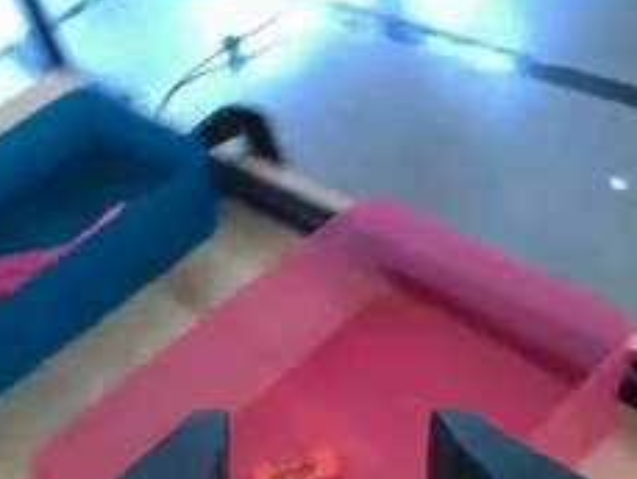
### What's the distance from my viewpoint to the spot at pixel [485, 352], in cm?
It's 52.3 cm away.

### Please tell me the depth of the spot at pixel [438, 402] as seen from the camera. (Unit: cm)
It's about 50.3 cm away.

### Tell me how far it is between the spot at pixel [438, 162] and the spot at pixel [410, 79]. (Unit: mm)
Roughly 407 mm.

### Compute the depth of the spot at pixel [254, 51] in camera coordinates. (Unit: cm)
Roughly 284.5 cm.

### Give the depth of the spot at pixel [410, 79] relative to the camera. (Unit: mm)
Estimated at 2532 mm.

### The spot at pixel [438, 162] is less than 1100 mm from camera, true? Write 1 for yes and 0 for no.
0

